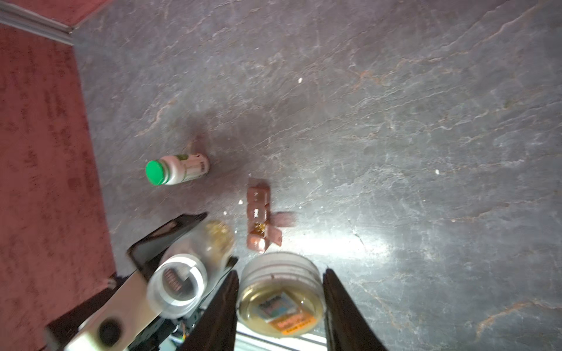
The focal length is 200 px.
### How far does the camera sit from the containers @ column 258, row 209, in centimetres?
36.0 cm

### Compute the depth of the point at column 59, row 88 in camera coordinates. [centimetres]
58.6 cm

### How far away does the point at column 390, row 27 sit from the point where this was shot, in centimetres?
26.6 cm

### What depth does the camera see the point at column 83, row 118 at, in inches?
24.9 in

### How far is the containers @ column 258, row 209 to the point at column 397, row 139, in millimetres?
244 mm

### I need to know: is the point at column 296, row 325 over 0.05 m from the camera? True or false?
true

